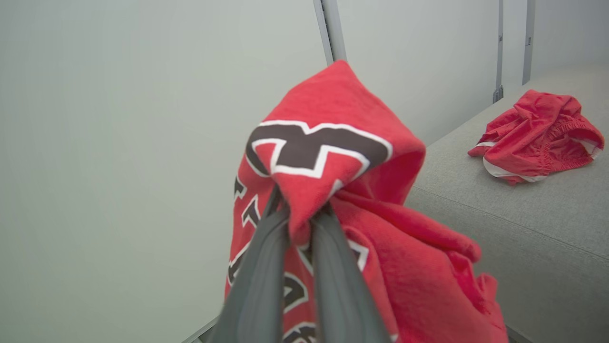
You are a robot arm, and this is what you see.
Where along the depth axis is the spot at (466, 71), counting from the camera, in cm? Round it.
111 centimetres
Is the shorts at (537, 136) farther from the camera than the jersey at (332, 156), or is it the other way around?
The shorts
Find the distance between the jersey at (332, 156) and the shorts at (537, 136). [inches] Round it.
20 inches
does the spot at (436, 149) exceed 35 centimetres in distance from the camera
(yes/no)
Yes
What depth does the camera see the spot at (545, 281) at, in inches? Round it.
13 inches
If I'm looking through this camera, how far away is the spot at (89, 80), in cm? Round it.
42 centimetres
